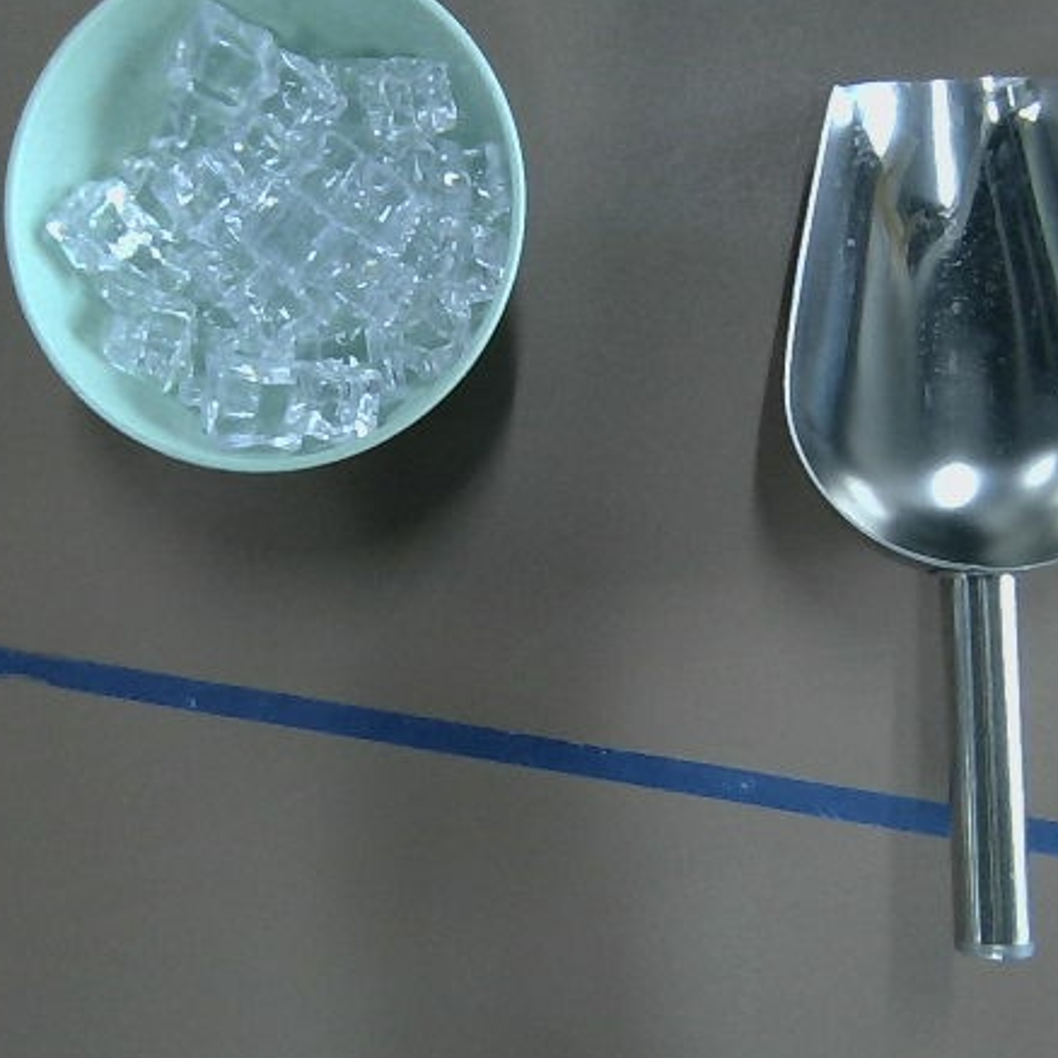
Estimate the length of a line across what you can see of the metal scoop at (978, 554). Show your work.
Physical size ≈ 23.9 cm
Edge pixels: (978, 80), (978, 955)
Size in pixels = 955 − 80 = 875 px
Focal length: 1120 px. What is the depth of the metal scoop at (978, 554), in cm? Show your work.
Depth = focal length × physical size / size in pixels = 1120 × 23.9 / 875 = 30.6 cm
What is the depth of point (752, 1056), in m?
0.334
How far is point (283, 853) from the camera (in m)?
0.343
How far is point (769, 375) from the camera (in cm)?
33.4
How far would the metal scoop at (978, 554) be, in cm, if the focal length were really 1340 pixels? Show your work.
Depth = focal length × physical size / size in pixels = 1340 × 23.9 / 875 = 36.6 cm
